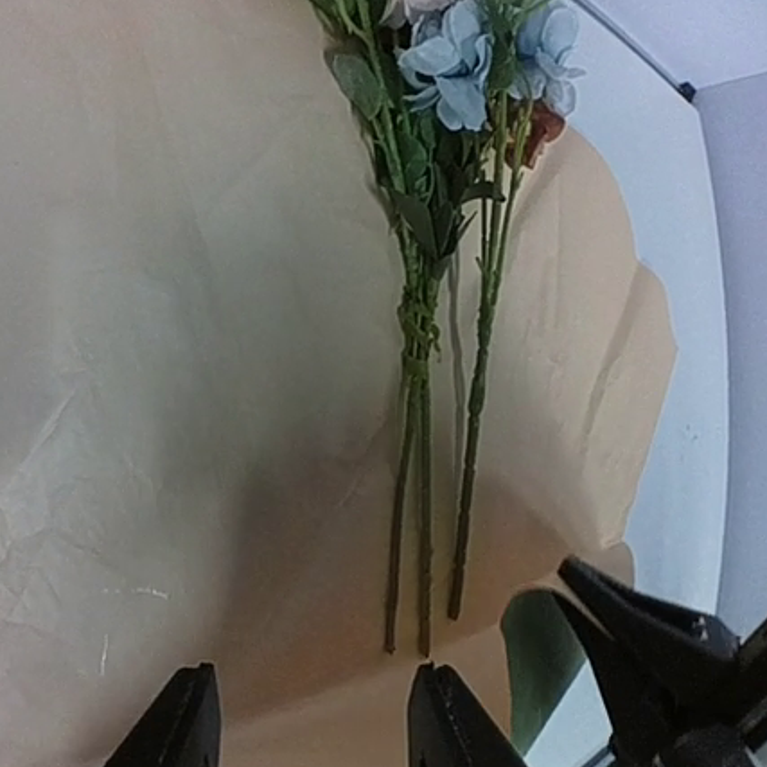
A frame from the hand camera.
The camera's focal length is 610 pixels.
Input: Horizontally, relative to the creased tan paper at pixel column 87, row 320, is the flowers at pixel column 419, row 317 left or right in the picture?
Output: right
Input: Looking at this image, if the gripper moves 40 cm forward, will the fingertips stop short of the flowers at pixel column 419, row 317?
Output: No.
